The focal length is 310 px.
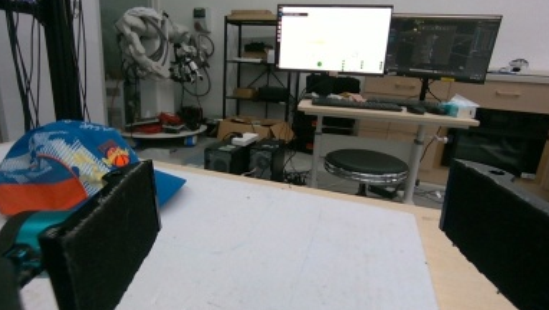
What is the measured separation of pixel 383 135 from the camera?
2397 mm

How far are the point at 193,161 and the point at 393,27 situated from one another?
1.73 meters

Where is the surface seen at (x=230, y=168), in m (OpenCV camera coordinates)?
(-0.241, 0.075, 1.703)

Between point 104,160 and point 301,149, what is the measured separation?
2.63 metres

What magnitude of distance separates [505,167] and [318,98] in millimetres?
1577

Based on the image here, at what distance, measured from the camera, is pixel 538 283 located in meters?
0.07

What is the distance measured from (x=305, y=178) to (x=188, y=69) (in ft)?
5.39

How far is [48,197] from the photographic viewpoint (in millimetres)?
368

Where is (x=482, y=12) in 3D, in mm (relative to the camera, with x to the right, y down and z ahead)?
(1632, -1125, 2492)

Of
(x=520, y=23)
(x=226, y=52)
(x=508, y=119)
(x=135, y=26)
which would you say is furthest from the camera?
(x=226, y=52)

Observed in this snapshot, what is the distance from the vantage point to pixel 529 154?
220.5 cm

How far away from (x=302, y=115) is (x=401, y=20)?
135.5 centimetres

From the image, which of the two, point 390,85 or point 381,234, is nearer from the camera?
point 381,234

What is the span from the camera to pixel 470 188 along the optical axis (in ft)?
0.28

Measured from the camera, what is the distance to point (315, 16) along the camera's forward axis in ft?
5.54

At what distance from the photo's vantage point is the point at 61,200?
372 millimetres

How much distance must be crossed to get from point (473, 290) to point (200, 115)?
3.29 m

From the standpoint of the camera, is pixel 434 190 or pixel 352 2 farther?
pixel 352 2

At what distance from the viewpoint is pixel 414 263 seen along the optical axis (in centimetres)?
34.2

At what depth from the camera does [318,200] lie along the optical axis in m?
0.48

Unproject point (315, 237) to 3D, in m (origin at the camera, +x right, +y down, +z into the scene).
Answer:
(0.049, 0.100, 0.378)

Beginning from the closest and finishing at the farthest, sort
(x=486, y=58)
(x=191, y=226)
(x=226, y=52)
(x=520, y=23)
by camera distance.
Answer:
(x=191, y=226) < (x=486, y=58) < (x=520, y=23) < (x=226, y=52)
